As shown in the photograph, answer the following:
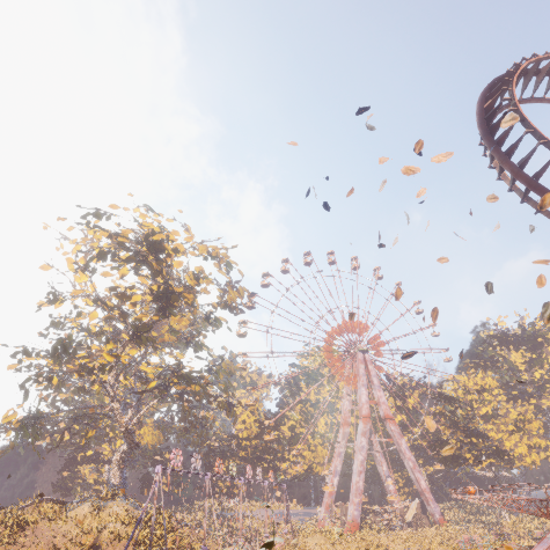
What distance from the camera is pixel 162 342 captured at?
1529 inches

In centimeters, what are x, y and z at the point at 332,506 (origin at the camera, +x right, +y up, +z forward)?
(828, -3336, 4996)

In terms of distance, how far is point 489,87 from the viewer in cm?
1880

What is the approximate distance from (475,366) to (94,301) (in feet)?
209

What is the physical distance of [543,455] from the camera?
148 feet

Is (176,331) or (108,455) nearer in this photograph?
(176,331)

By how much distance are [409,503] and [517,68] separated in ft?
181

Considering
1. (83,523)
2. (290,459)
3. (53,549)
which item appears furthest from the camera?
(290,459)

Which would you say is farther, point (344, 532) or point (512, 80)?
point (344, 532)

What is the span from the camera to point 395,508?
5092 cm

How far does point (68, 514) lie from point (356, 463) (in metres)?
36.2

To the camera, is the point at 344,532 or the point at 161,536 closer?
the point at 161,536

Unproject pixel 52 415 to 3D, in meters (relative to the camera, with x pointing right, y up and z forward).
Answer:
(-18.81, -12.06, 30.66)

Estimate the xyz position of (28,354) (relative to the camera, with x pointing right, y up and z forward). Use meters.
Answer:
(-17.02, -5.70, 25.42)

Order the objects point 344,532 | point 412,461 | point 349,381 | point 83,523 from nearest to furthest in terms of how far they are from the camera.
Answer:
point 83,523 → point 344,532 → point 412,461 → point 349,381

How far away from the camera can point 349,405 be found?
60679 millimetres

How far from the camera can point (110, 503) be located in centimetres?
3094

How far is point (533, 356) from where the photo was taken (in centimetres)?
5837

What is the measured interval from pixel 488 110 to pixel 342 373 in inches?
2008

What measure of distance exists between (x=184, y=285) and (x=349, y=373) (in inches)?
1532

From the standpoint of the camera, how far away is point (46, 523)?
1042 inches

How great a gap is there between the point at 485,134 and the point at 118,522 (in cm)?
3465

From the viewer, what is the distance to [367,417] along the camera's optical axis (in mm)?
54394
